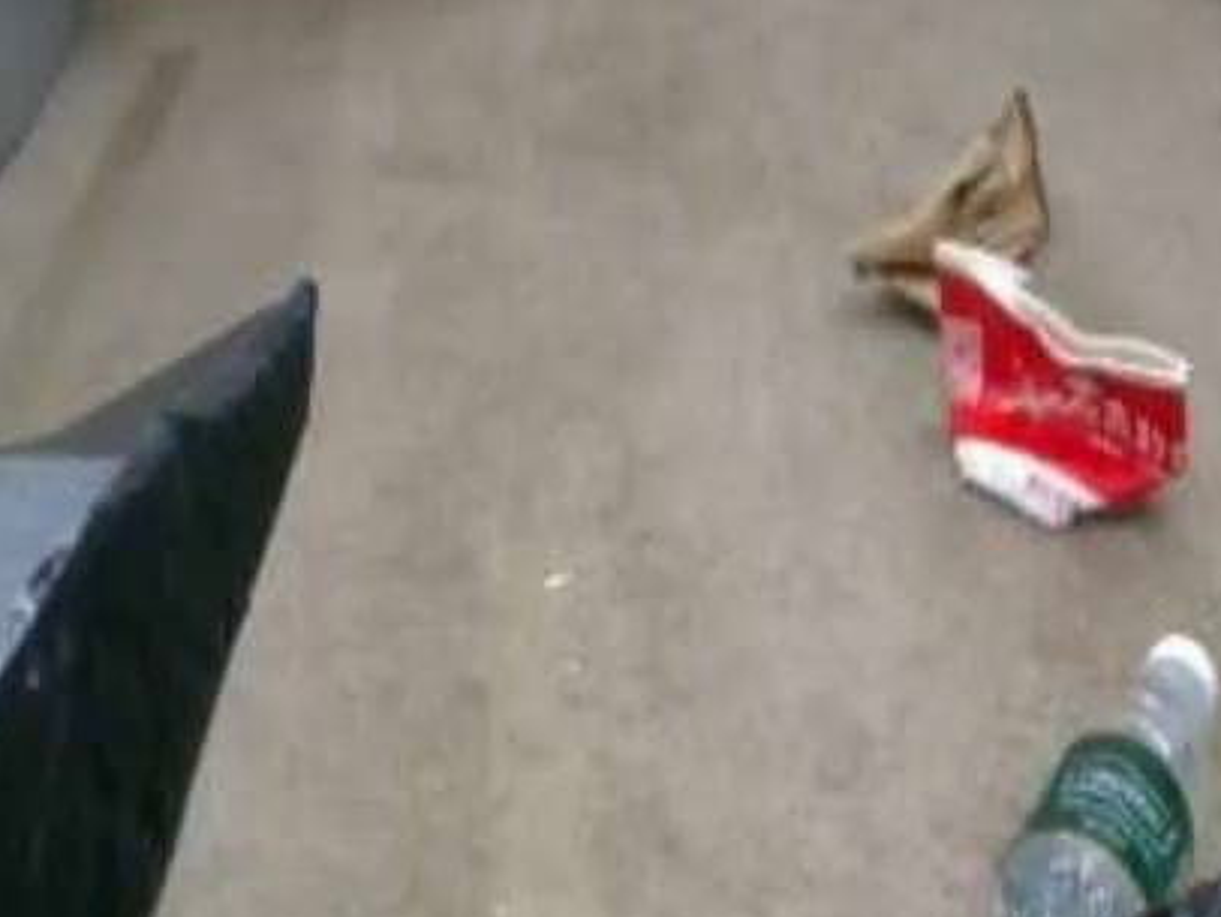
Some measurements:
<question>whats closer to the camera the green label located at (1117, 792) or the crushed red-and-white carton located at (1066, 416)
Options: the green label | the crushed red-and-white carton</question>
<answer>the green label</answer>
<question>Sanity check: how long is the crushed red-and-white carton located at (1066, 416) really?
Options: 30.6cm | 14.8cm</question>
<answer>14.8cm</answer>
